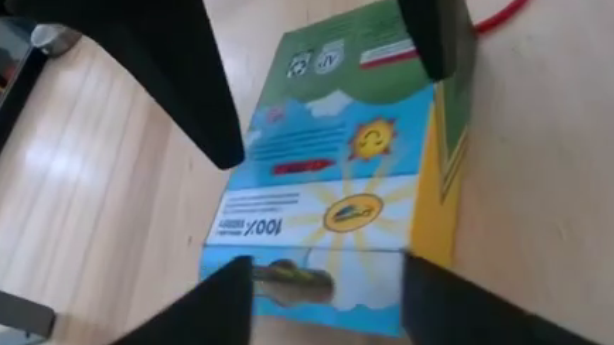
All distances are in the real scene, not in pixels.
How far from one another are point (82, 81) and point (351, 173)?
322mm

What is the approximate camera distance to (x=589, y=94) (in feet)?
0.387

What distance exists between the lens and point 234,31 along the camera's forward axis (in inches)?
9.81

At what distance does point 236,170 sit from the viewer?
14.8 cm

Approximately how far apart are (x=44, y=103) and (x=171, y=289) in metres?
0.310

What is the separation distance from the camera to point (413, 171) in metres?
0.110

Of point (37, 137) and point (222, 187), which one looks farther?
point (37, 137)

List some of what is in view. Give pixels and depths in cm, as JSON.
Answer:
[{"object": "box", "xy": [344, 197], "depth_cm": 11.7}]

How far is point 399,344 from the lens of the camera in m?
0.113

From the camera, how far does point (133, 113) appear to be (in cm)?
27.5

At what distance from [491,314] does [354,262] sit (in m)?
0.038

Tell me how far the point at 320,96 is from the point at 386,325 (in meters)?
0.074

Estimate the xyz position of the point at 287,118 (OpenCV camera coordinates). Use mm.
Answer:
(-6, -17, 148)

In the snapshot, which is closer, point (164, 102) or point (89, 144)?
point (164, 102)

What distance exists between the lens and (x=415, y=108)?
120 mm

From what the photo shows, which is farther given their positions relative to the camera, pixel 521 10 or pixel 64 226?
pixel 64 226

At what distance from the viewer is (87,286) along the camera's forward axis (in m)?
0.211

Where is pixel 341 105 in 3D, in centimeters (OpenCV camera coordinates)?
(1.0, -2.0, 13.7)
